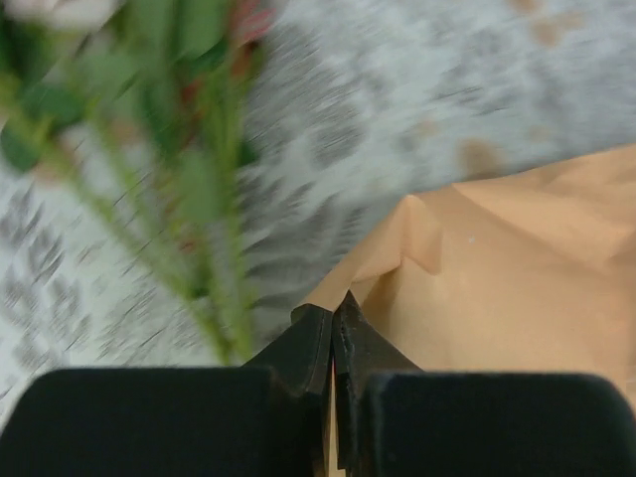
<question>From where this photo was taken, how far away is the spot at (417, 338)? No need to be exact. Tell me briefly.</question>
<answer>Close to 20 centimetres.</answer>
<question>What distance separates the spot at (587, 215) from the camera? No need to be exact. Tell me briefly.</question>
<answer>That's 22 centimetres.</answer>
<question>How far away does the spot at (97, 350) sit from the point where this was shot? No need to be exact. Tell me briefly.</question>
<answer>23 centimetres from the camera.</answer>
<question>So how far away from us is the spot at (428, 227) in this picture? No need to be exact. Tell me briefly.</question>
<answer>About 20 centimetres.</answer>
